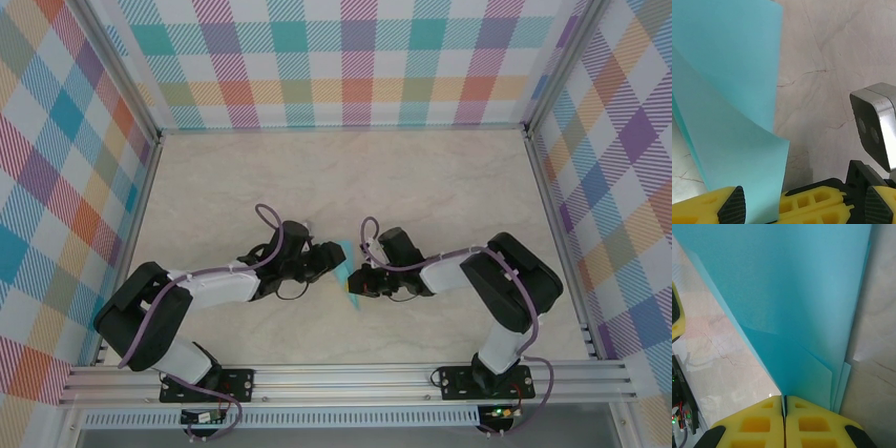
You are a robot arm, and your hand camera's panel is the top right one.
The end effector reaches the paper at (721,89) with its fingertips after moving 4.1 cm left, 2.2 cm up and 5.0 cm forward.
